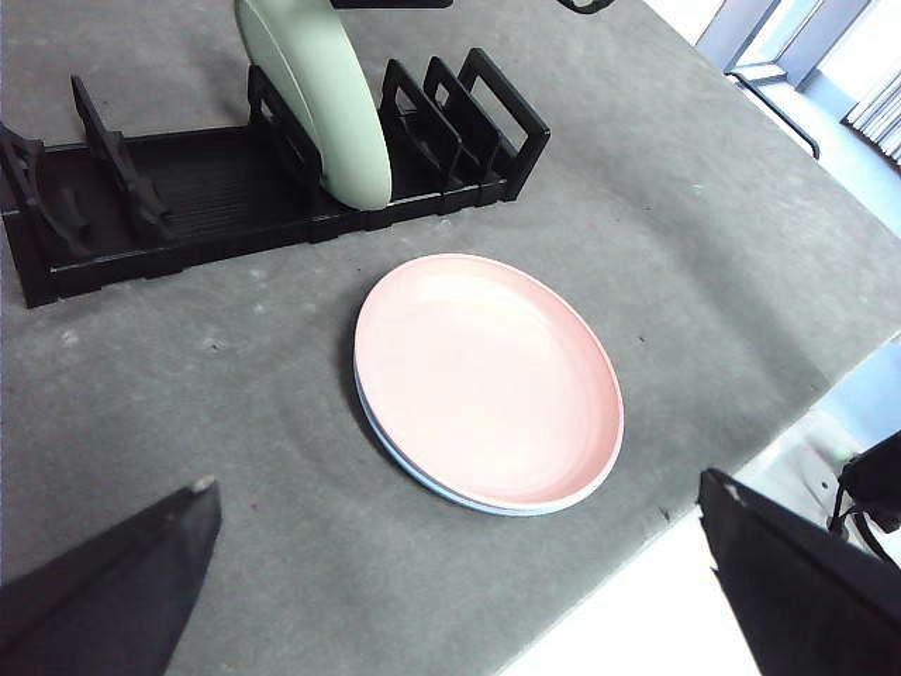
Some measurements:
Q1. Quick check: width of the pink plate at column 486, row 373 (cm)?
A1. That'd be about 20.0 cm.

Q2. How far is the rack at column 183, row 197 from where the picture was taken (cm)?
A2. Somewhere near 46.6 cm.

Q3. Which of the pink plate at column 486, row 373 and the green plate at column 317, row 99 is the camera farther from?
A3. It would be the pink plate.

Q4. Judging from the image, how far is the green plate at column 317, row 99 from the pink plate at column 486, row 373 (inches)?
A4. Just about 8.5 in.

